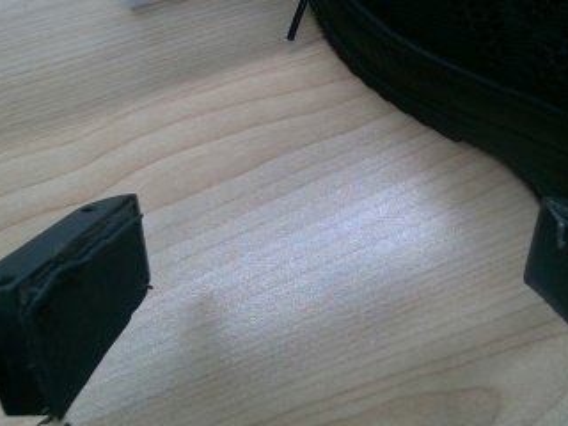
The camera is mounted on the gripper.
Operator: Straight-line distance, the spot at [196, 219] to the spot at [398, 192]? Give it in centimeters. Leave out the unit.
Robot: 7.2
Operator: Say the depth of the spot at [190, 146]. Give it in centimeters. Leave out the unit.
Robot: 14.9
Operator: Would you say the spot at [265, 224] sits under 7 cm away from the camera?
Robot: No.
